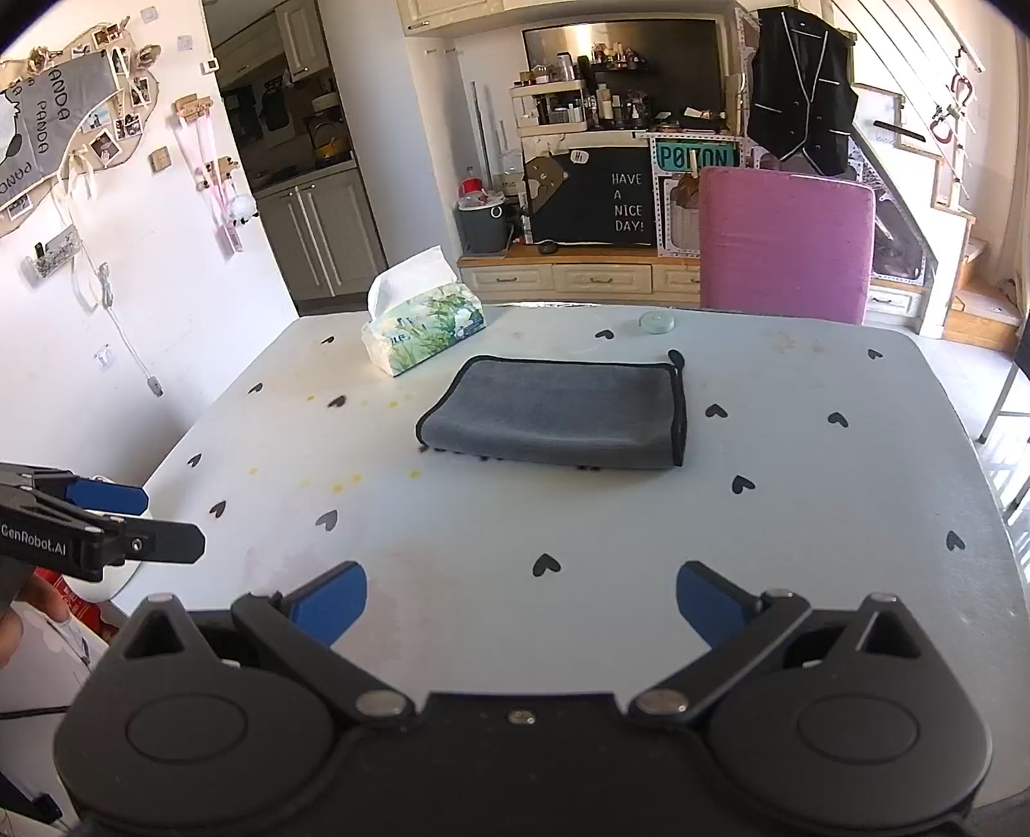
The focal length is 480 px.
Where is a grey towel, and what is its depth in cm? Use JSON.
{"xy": [531, 411], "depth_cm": 56.2}
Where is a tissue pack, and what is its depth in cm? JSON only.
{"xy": [427, 324], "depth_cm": 67.5}
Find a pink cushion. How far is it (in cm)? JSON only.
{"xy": [785, 242], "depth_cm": 155.8}
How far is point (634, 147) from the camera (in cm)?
174.0
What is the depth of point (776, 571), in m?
0.37
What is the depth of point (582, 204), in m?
2.02
